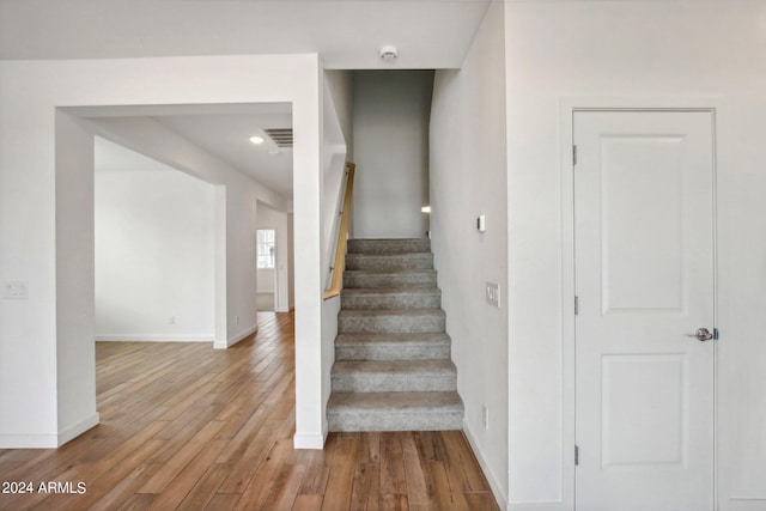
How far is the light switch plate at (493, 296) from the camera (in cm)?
188.6
